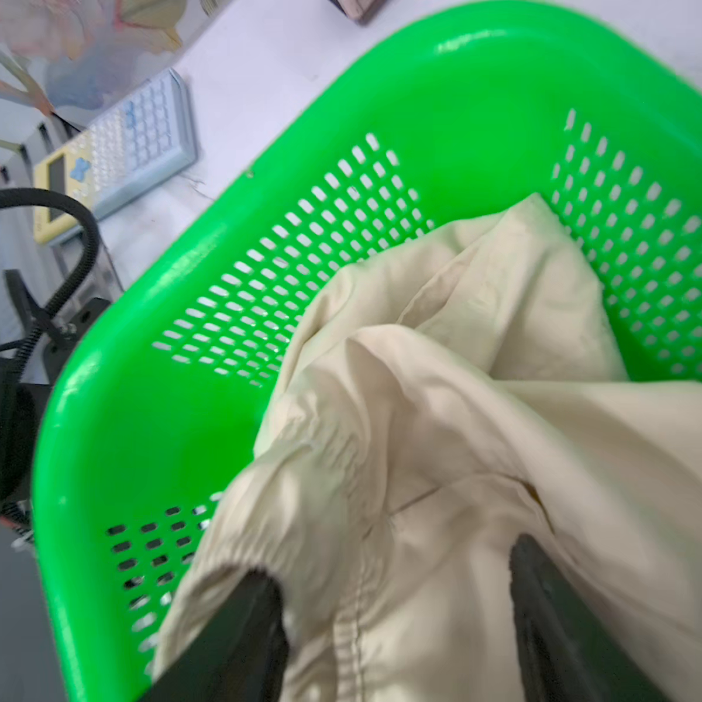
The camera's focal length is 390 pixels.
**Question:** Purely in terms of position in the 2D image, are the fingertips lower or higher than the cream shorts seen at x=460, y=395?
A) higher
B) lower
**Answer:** B

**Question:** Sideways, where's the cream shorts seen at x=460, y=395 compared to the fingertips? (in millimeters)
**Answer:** right by 16 mm

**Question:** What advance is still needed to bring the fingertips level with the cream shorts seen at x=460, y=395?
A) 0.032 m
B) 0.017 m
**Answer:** A

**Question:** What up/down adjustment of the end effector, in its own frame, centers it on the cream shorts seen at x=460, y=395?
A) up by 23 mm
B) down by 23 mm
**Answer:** A

